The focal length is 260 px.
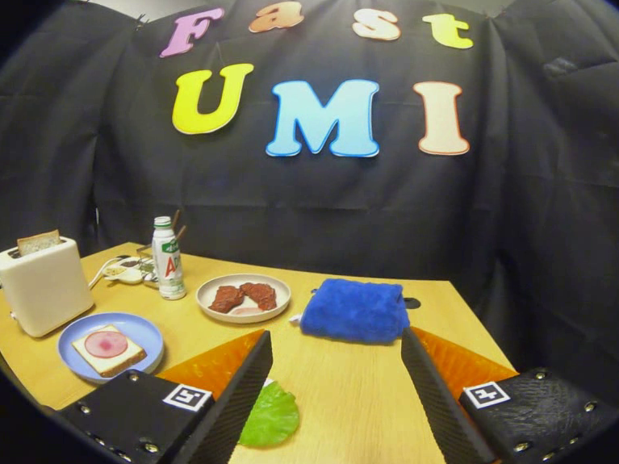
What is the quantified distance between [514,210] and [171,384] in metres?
0.947

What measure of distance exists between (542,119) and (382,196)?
24.88 inches

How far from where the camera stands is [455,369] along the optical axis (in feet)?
0.277

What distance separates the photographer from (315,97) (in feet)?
2.438

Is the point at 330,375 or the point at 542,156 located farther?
the point at 542,156

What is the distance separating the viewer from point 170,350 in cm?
35.4

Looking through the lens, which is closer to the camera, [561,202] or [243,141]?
[561,202]

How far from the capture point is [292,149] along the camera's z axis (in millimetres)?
783

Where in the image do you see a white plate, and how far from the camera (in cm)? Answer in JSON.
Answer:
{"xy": [244, 313], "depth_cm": 50.2}

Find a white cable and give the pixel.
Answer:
(101, 271)

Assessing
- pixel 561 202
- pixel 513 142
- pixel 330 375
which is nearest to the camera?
pixel 330 375

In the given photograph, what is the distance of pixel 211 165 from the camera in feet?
2.691

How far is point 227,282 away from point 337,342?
0.336 meters

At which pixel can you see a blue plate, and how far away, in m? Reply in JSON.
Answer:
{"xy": [143, 329], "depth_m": 0.376}

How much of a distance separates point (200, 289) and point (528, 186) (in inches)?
38.67

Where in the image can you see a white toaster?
(43,288)

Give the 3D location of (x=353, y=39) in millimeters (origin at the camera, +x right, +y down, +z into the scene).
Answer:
(125, -782, 682)

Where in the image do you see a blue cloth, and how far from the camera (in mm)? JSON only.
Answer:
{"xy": [355, 311], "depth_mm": 440}

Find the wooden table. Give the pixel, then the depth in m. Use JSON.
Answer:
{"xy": [349, 411], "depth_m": 0.250}

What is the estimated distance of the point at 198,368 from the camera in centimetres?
9.4

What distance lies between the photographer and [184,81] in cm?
78.6

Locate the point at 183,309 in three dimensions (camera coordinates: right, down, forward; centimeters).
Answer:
(-27.9, 19.2, 51.0)

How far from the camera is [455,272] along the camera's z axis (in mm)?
790
